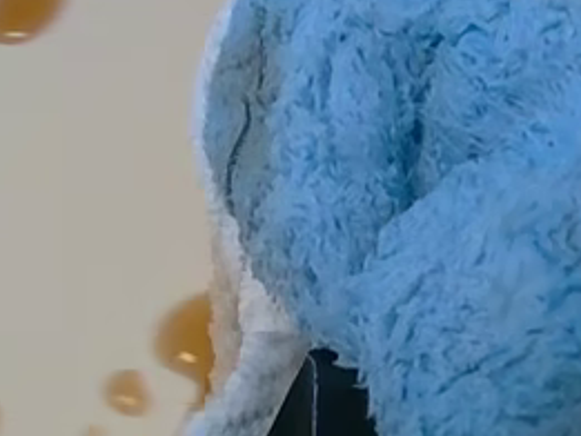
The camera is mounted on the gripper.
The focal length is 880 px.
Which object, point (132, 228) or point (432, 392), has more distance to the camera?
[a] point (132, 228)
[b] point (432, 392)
[a]
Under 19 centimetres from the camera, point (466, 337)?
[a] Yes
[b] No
[a]
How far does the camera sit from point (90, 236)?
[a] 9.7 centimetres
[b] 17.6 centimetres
[b]
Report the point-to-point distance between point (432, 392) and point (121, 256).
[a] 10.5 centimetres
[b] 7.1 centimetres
[a]
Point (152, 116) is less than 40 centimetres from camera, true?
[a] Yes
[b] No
[a]
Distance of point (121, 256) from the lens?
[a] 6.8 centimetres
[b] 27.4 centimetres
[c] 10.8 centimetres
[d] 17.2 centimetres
[d]
